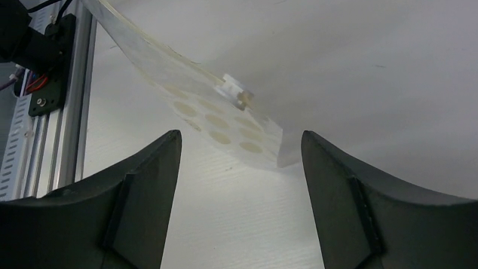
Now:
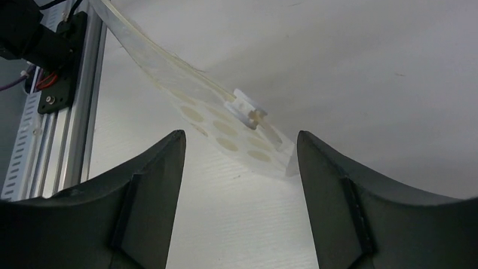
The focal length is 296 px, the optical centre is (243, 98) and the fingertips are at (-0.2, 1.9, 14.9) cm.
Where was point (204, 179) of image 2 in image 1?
[196, 173]
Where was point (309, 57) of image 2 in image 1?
[296, 53]
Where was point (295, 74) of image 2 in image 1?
[283, 69]
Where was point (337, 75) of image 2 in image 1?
[323, 69]
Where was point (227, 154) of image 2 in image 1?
[219, 148]
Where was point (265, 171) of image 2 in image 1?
[257, 163]
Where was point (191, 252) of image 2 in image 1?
[185, 249]
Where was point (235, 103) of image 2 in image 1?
[224, 87]
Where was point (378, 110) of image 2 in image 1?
[363, 102]
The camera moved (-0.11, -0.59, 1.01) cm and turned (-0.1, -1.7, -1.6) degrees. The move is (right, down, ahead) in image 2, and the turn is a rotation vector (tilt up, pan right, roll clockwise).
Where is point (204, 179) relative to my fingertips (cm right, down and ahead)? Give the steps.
In image 1: (196, 173)
Lens distortion: small
With the camera's turn undone = (196, 173) rotated by (0.1, 1.7, 1.6) degrees = (203, 171)
Disparity in y = 171 - 179 = -8 px, too small to triangulate
Estimated depth ~ 32.0 cm
Right of the camera = (x - centre x) * depth / focal length = (204 - 243) * 32.0 / 296 = -4.2 cm
Down from the camera = (y - centre y) * depth / focal length = (179 - 98) * 32.0 / 296 = 8.8 cm
Offset = (right, down, depth) - fingertips = (-4.2, 8.8, 32.0) - (-0.2, 1.9, 14.9) = (-4.0, 6.9, 17.1) cm
Would the fingertips close on that exact spot? no
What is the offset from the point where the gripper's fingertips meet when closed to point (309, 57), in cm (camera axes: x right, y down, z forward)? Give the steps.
In image 1: (296, 53)
Lens distortion: small
With the camera's turn undone = (296, 53) rotated by (0.1, 1.7, 1.6) degrees = (306, 54)
Disparity in x = 306 - 309 = -3 px, too small to triangulate
Estimated depth ~ 33.1 cm
Right of the camera = (x - centre x) * depth / focal length = (309 - 243) * 33.1 / 296 = 7.4 cm
Down from the camera = (y - centre y) * depth / focal length = (57 - 98) * 33.1 / 296 = -4.6 cm
Offset = (right, down, depth) - fingertips = (7.4, -4.6, 33.1) - (-0.2, 1.9, 14.9) = (7.6, -6.5, 18.2) cm
Would the fingertips close on that exact spot? no
